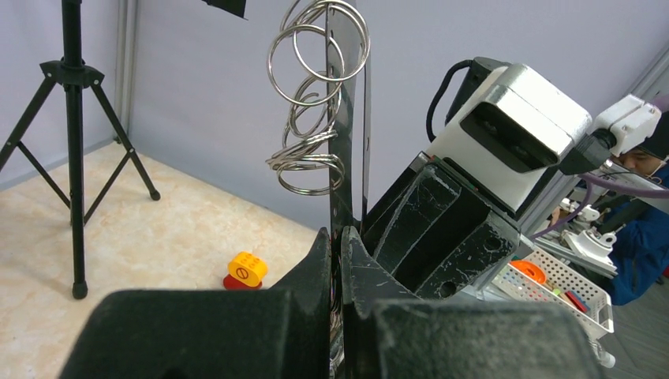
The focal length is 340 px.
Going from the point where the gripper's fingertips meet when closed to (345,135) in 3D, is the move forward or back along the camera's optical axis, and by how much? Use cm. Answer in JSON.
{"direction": "back", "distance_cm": 1.9}

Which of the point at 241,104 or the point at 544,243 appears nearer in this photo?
the point at 241,104

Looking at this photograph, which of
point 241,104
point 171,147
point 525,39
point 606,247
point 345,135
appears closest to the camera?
point 345,135

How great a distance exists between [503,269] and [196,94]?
0.905 meters

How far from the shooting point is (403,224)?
18.0 cm

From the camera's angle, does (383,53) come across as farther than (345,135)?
Yes

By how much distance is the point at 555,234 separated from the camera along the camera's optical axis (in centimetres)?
131.4

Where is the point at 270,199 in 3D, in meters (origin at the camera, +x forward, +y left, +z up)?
(0.890, 0.182, -0.025)

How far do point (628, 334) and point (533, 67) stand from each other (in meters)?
2.730

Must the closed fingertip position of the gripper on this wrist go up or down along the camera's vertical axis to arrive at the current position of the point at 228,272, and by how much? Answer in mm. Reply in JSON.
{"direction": "down", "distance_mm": 140}

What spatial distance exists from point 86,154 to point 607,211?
1598 mm

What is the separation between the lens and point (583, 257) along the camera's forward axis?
3.987 ft

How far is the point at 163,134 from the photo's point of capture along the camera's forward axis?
877 millimetres

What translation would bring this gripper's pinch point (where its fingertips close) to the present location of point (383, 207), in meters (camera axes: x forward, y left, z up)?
(0.045, -0.025, 0.009)

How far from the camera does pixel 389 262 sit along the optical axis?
0.605ft

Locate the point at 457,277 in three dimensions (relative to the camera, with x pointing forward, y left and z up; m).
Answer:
(0.177, -0.061, -0.046)

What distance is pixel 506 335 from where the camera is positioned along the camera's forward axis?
31 mm

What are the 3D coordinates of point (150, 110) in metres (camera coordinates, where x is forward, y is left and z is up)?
(0.853, 0.479, 0.200)

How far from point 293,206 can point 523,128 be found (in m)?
0.763

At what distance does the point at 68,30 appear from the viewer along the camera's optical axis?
0.426 metres

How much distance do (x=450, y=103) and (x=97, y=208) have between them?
2.420ft

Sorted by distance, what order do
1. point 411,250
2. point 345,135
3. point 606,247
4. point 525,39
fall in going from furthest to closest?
point 606,247 > point 525,39 > point 411,250 > point 345,135

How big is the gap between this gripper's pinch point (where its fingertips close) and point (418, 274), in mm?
61

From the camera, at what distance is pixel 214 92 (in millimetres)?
800

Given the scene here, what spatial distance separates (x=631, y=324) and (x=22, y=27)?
358.6 cm

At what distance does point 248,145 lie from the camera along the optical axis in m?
0.846
